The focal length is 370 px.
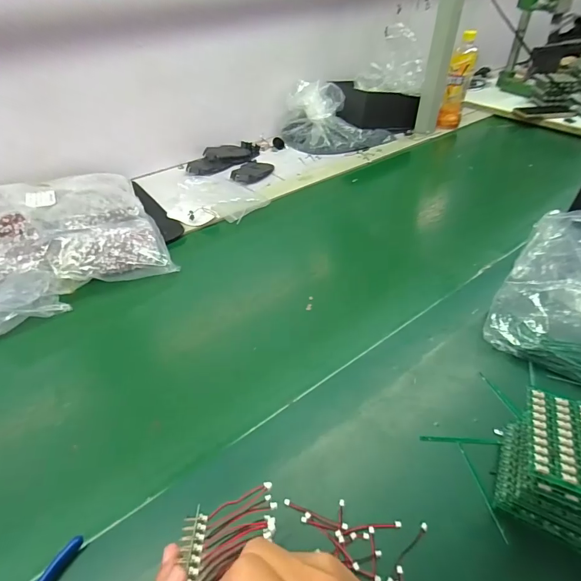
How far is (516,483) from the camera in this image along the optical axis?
1.034 ft

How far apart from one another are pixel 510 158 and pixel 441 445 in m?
1.21

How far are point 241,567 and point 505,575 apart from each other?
258 millimetres

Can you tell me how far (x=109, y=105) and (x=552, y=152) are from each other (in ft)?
3.95

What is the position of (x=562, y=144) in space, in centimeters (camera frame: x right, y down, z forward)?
(76.8, -41.1, 105.6)

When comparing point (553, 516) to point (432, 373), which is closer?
point (553, 516)

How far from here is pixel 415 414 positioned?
15.83 inches

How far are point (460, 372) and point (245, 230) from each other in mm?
454

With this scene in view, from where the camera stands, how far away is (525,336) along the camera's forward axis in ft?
1.45

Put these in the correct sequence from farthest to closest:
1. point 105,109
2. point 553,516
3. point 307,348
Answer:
1. point 105,109
2. point 307,348
3. point 553,516

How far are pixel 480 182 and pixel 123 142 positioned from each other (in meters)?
1.22

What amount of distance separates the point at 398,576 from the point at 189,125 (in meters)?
0.98

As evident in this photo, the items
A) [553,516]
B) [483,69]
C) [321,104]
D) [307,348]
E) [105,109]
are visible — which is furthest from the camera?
[483,69]

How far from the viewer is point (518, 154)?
1206 millimetres

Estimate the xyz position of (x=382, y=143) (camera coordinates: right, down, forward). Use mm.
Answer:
(237, -378, 962)

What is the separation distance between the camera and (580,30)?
146.4cm

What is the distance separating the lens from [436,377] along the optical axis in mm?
436

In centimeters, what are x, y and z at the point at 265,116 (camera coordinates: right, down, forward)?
(-6.6, -45.7, 98.3)

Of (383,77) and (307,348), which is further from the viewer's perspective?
(383,77)

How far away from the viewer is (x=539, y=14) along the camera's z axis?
1119 mm

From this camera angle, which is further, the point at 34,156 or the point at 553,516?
the point at 34,156

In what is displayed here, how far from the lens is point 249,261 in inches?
28.46

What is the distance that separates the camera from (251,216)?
2.367ft
